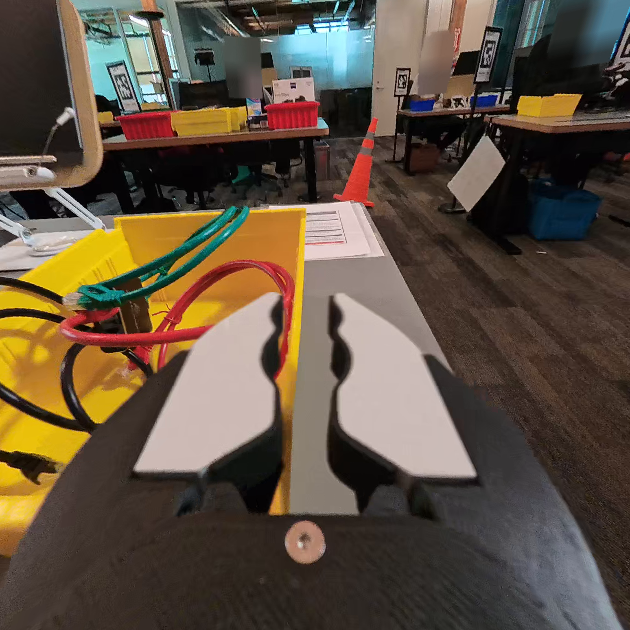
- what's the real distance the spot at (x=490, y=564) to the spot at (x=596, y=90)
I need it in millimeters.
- 2968mm
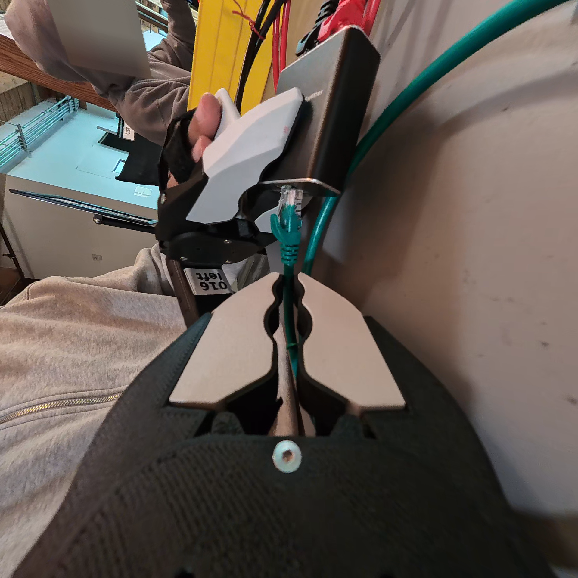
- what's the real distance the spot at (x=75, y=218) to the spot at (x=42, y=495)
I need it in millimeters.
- 4764mm
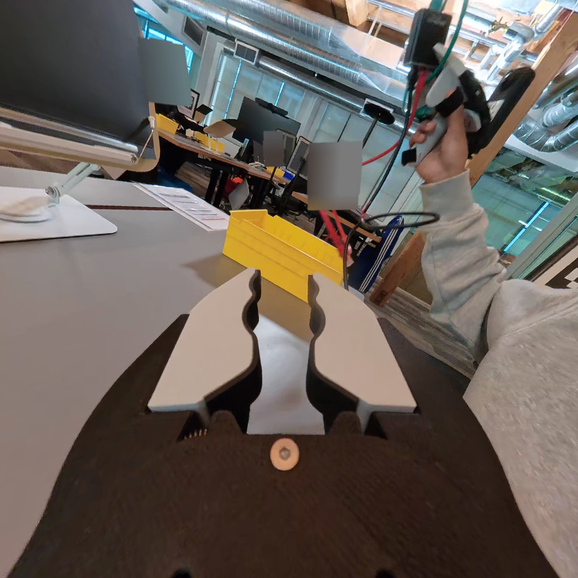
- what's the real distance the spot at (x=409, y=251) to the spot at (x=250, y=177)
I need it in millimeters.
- 2529mm
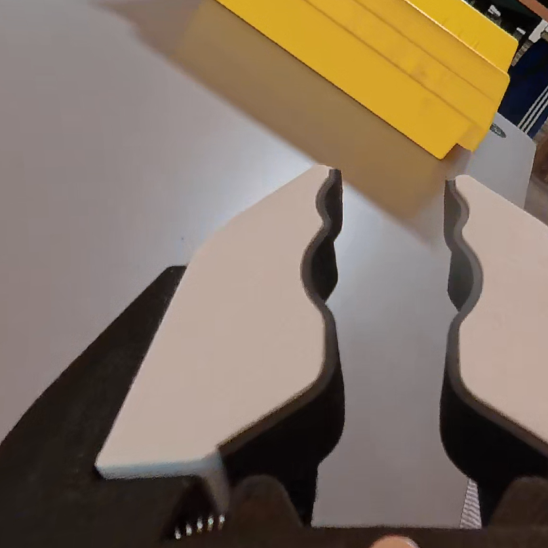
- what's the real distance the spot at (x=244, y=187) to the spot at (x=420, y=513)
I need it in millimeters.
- 192mm
